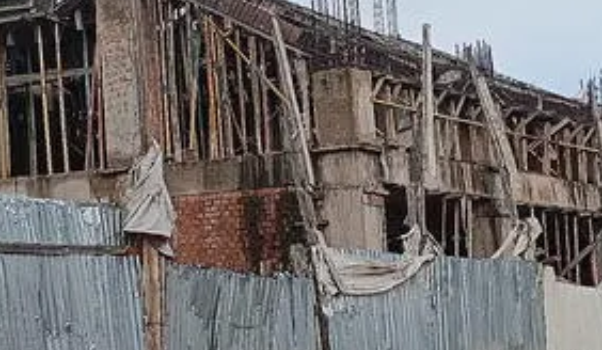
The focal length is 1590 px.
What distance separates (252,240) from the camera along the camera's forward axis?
1054 inches

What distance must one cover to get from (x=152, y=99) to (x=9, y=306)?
499 inches

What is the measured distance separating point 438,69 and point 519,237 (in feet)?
16.6

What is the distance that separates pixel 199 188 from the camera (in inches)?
1085

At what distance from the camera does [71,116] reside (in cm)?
3161

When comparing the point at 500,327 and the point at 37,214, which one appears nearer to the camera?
the point at 37,214

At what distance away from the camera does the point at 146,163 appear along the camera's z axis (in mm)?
17834

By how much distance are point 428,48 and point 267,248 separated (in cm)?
432

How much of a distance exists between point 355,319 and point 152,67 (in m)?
9.21

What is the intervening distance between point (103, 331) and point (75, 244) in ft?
3.26

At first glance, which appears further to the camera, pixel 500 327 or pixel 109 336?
pixel 500 327

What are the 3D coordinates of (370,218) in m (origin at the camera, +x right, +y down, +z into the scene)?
(1.20, 0.76, 27.55)

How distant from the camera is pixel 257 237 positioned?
87.8 feet

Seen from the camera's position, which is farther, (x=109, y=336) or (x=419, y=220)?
(x=419, y=220)

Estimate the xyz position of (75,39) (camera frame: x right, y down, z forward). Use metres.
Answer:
(-4.39, -2.64, 30.93)

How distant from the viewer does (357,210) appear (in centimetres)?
2744

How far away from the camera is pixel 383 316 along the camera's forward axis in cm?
2186

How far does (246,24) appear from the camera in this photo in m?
28.5

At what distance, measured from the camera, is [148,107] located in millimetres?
27563

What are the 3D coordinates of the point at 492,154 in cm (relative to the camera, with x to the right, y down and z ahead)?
(377, -40, 3134)

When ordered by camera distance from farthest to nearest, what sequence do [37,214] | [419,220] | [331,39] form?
[331,39]
[419,220]
[37,214]

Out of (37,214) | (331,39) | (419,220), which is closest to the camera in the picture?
(37,214)

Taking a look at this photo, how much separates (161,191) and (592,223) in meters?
21.5
